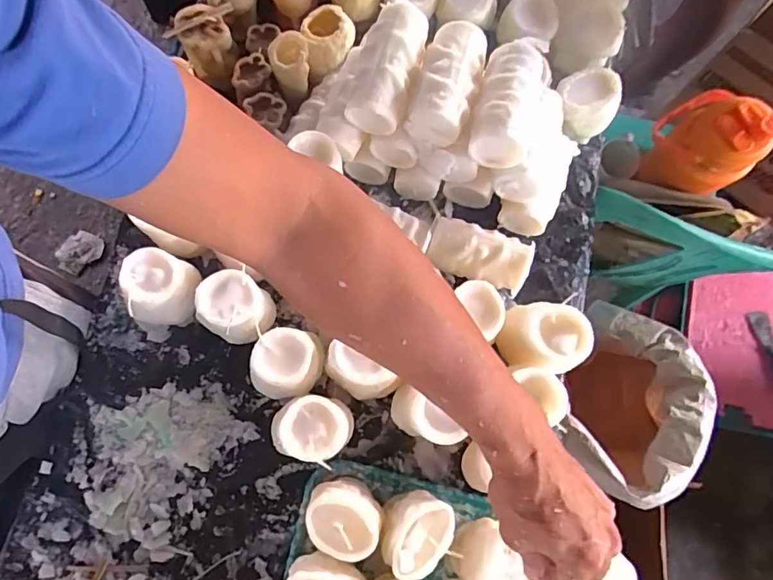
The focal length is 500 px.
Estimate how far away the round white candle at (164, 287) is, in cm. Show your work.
Endpoints: (117, 279), (201, 279)
True span ≈ 9.4 cm
Span in pixels = 201 − 117 = 84 px
Depth = focal length × true span / span in pixels = 500 × 9.4 / 84 = 56.0 cm
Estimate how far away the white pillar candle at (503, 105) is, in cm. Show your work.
Endpoints: (521, 40), (491, 169)
True span ≈ 13.8 cm
Span in pixels = √((521 − 491)² + (169 − 40)²) = 132 px
Depth = focal length × true span / span in pixels = 500 × 13.8 / 132 = 52.3 cm
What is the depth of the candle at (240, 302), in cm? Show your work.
Endpoints: (205, 278), (264, 332)
True span ≈ 9.1 cm
Span in pixels = √((264 − 205)² + (332 − 278)²) = 80 px
Depth = focal length × true span / span in pixels = 500 × 9.1 / 80 = 56.9 cm
